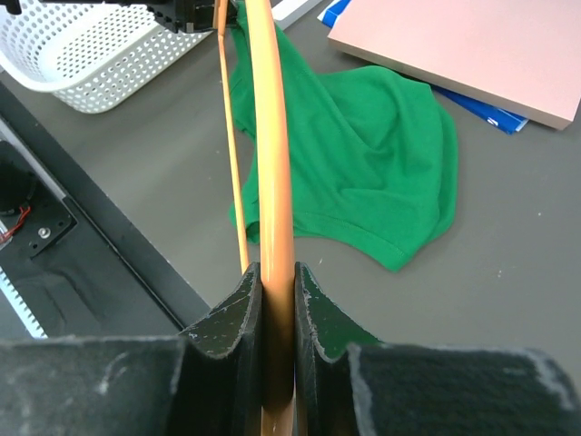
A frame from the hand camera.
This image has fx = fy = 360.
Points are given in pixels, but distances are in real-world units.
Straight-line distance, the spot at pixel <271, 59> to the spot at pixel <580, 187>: 42.9cm.
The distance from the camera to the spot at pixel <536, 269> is 37.3cm.
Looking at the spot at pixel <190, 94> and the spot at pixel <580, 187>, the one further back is the spot at pixel <190, 94>.
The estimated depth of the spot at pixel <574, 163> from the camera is 41.0cm.
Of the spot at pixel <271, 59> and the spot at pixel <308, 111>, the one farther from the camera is the spot at pixel <308, 111>.
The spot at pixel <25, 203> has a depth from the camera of 46.4cm.
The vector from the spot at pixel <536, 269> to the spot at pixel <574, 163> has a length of 14.3cm.
